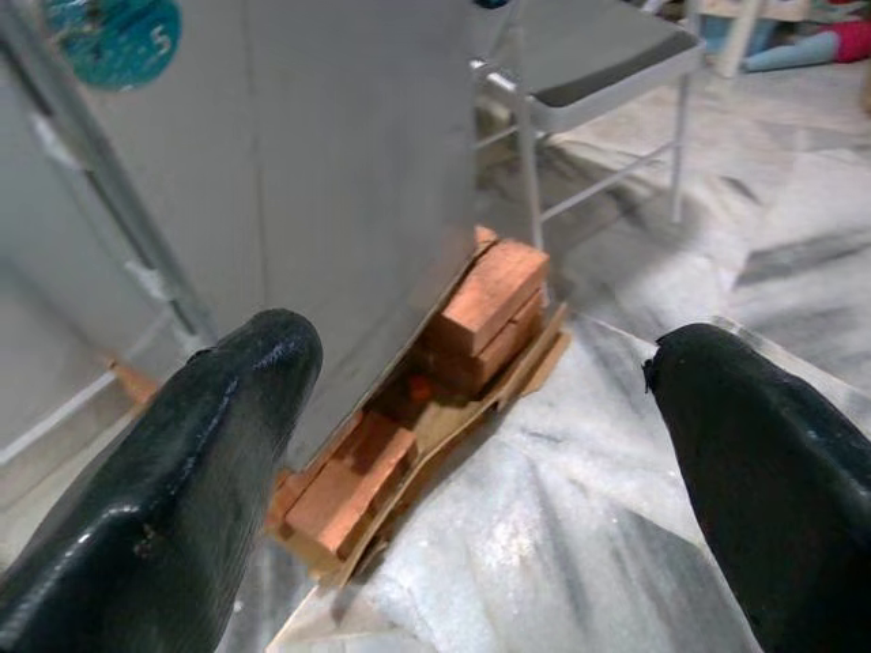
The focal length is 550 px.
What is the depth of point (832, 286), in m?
1.030
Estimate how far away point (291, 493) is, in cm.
73.7
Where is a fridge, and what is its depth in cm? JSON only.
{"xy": [340, 178], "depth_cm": 49.1}
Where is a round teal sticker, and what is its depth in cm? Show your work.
Pixel: (114, 38)
Opposite edges: (56, 45), (178, 45)
Size in the image = 178 - 56 = 122 px
Physical size ≈ 6.3 cm
Distance from the camera = focal length · physical size / size in the image = 550 · 6.3 / 122 = 28.4 cm
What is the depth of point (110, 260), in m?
0.432
